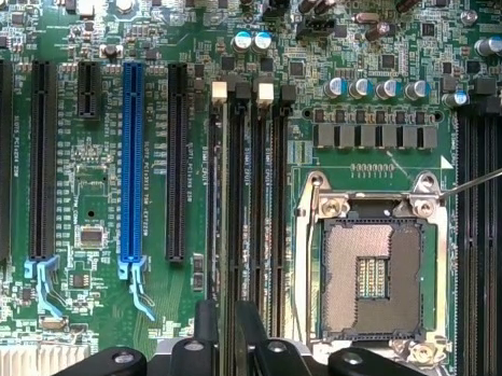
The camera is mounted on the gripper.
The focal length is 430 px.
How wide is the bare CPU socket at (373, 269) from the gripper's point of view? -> about 4.8 centimetres
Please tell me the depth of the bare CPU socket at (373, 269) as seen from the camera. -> about 20.7 centimetres
